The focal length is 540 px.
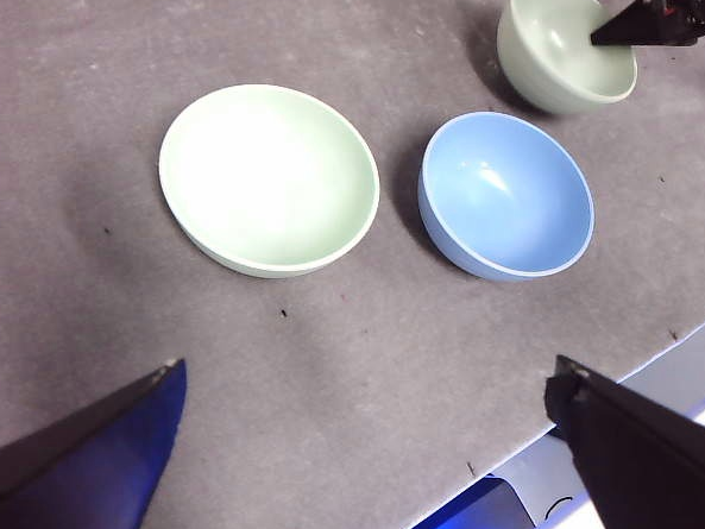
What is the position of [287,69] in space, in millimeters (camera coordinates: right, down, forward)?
(-54, -162, 454)

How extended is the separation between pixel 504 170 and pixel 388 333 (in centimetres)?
17.4

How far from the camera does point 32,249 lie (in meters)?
0.342

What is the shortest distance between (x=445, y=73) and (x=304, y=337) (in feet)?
0.955

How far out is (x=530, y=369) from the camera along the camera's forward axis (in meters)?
0.394

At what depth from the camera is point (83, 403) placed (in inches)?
12.28

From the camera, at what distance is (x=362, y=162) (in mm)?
375

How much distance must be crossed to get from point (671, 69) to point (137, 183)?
0.570 m

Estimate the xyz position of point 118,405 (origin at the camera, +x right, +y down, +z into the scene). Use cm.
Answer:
(-3.8, 2.3, 8.9)

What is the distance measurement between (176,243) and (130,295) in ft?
0.151

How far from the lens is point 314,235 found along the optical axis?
374 millimetres

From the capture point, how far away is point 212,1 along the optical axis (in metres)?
0.463

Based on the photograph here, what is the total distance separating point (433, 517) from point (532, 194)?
256 millimetres

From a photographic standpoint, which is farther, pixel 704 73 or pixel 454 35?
pixel 704 73

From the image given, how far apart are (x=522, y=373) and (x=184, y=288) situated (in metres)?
0.244

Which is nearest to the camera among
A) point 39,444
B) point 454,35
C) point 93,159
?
point 39,444

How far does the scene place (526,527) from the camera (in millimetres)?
88

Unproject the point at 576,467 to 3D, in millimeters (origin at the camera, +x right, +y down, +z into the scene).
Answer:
(34, 31, 80)

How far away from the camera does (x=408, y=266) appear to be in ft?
1.329

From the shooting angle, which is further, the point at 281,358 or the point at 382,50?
the point at 382,50

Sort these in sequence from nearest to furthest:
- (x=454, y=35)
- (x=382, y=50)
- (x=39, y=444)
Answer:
(x=39, y=444), (x=382, y=50), (x=454, y=35)

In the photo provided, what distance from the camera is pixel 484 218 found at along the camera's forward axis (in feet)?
1.420

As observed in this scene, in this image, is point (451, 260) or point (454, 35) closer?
point (451, 260)
